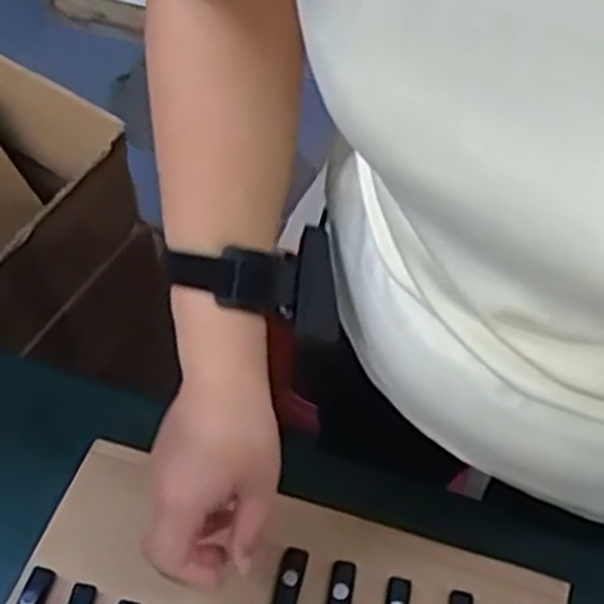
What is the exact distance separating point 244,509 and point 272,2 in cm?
26.9

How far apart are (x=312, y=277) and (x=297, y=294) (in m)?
0.013

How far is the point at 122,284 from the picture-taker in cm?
106.4

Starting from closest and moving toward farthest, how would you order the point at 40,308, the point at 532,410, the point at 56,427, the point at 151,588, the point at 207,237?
the point at 532,410
the point at 207,237
the point at 151,588
the point at 56,427
the point at 40,308

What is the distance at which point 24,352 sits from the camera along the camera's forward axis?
0.951 metres

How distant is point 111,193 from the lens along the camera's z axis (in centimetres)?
92.3

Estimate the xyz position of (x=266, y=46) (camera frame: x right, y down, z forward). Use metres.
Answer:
(-0.018, -0.129, 0.437)

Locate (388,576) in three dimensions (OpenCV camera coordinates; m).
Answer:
(0.058, 0.183, 0.555)

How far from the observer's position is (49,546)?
0.562 meters

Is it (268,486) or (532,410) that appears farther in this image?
(268,486)

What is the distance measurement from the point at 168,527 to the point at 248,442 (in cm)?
6.4

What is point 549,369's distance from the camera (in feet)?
1.204

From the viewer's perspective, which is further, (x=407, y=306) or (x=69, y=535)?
(x=69, y=535)

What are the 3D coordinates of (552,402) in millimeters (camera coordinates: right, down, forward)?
(122, 49, 410)

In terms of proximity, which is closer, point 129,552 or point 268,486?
point 268,486

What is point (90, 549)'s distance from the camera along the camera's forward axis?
0.559 m

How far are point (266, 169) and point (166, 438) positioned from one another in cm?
16.9

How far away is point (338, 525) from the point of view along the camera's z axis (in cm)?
57.8

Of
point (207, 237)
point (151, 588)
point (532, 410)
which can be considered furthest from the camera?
point (151, 588)

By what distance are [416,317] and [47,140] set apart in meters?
0.760

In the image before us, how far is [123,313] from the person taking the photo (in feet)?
3.561

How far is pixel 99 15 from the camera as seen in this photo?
1.839 metres

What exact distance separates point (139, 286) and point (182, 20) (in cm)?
69.6
